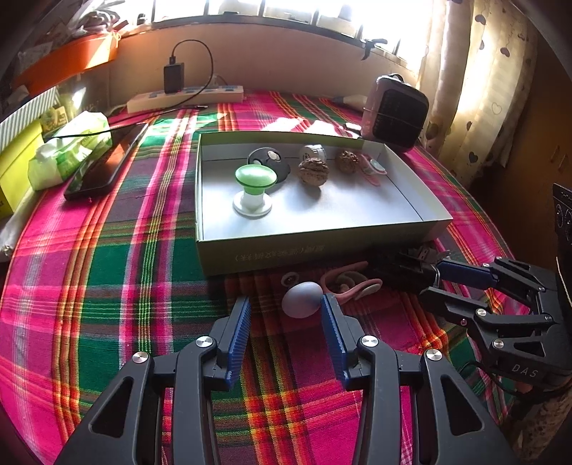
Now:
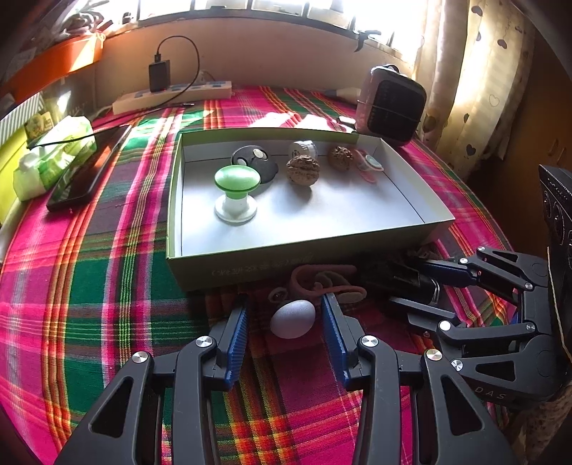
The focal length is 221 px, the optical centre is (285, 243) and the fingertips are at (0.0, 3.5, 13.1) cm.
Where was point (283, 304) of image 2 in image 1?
[295, 285]
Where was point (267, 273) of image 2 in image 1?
[282, 259]
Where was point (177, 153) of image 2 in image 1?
[199, 151]
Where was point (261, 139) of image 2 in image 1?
[274, 142]
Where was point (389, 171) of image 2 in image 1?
[392, 175]
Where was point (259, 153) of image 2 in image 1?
[272, 155]
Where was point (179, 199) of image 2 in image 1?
[200, 192]
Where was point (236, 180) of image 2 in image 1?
[255, 177]
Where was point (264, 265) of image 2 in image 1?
[282, 252]
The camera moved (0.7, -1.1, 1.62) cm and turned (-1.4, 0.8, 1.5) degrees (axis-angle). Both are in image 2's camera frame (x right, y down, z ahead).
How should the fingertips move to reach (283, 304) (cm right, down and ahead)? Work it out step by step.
In image 1: (295, 285)
Lens distortion: small
With the camera's turn undone = (295, 285) rotated by (1.4, -0.8, -1.5) degrees = (293, 279)
Shift in y = 279 - 304 = -25 px
Pixels from centre = 279 - 243 = 36 px
Depth = (focal length × move down - pixels from centre × move ahead) / shift = (221 × (-1.1) - 36 × 1.62) / (-25) = (-243.1 - 58.32) / (-25) = -301.42 / (-25) = 12.1 cm
Right of the camera = (x - centre x) × depth / focal length = (283 - 285) × 12.1 / 221 = -0.1 cm
Down from the camera = (y - centre y) × depth / focal length = (304 - 243) × 12.1 / 221 = 3.3 cm
From the fingertips = (right, down, depth) - fingertips = (-0.1, 3.3, 12.1) - (0.0, 3.5, 13.1) = (-0.1, -0.2, -1.0) cm
Would closing now pinch that exact spot? yes
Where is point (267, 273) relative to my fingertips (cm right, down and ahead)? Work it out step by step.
In image 1: (282, 259)
Lens distortion: small
With the camera's turn undone = (282, 259) rotated by (1.4, -0.8, -1.5) degrees = (279, 254)
Shift in y = 254 - 273 = -19 px
Pixels from centre = 254 - 243 = 11 px
Depth = (focal length × move down - pixels from centre × move ahead) / shift = (221 × (-1.1) - 11 × 1.62) / (-19) = (-243.1 - 17.82) / (-19) = -260.92 / (-19) = 13.7 cm
Right of the camera = (x - centre x) × depth / focal length = (267 - 285) × 13.7 / 221 = -1.1 cm
Down from the camera = (y - centre y) × depth / focal length = (273 - 243) × 13.7 / 221 = 1.9 cm
From the fingertips = (right, down, depth) - fingertips = (-1.1, 1.9, 13.7) - (0.0, 3.5, 13.1) = (-1.1, -1.6, 0.6) cm
Would closing now pinch that exact spot? maybe
